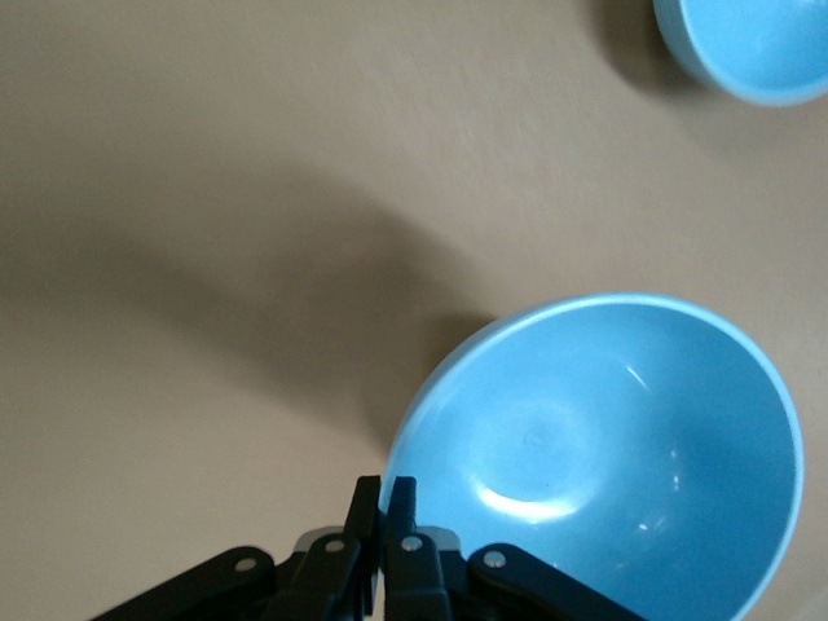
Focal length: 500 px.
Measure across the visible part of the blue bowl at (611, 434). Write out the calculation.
True size ≈ 12.0 cm
Opposite edges: (430, 377), (798, 506)
Size in pixels = √((798 − 430)² + (506 − 377)²) = 390 px
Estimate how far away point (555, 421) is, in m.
0.20
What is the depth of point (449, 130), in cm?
28.2
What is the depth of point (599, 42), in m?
0.28
